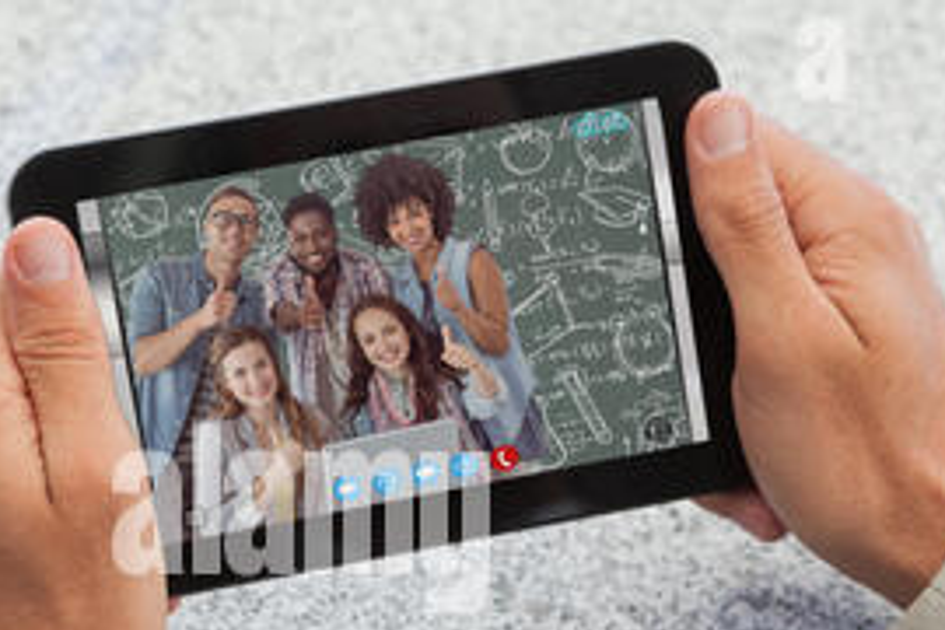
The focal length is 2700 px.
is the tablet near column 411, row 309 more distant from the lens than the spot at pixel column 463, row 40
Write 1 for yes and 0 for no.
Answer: 0
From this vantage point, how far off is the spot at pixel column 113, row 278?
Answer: Around 76.2 centimeters.
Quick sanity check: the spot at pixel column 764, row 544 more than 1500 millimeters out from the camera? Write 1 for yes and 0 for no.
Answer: 0
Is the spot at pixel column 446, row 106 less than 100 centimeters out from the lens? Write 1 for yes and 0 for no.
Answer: 1
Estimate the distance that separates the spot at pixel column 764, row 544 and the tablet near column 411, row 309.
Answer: Around 14.2 centimeters.
